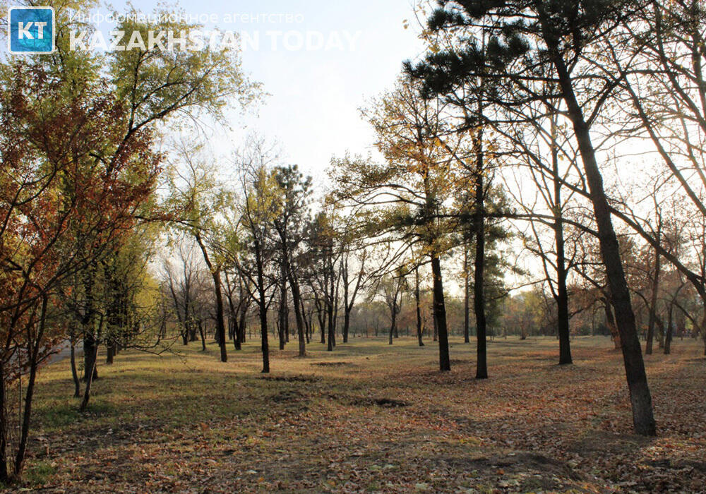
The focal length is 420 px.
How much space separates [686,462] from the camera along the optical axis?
5.56m

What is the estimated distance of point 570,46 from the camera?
6875mm

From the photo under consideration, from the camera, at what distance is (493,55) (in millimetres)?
7055

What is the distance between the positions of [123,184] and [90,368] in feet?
18.9

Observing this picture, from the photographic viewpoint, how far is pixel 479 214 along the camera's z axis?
8312 millimetres

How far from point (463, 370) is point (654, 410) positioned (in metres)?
9.14

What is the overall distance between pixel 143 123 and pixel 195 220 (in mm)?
3592

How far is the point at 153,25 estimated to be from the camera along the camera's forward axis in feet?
43.8

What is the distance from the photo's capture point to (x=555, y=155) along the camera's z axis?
1684 centimetres

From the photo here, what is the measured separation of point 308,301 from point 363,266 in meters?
57.6

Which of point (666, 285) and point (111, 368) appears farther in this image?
point (666, 285)

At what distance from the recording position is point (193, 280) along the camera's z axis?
1703 inches

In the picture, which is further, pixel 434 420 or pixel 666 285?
pixel 666 285

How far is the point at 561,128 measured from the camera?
849 centimetres

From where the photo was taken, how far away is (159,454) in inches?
280

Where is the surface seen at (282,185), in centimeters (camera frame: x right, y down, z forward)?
(-482, -419, 2850)

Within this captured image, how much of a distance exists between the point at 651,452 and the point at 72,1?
1690 centimetres

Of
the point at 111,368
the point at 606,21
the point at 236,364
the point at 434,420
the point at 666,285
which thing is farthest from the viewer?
the point at 666,285

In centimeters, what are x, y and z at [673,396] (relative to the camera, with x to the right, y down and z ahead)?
(847, 396, 1095)

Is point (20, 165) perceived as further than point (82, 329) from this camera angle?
No

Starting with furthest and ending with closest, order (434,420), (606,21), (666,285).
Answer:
(666,285) → (434,420) → (606,21)

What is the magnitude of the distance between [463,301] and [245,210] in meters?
47.8

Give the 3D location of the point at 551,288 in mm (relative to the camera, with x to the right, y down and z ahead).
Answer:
(9377, 1989, 19656)
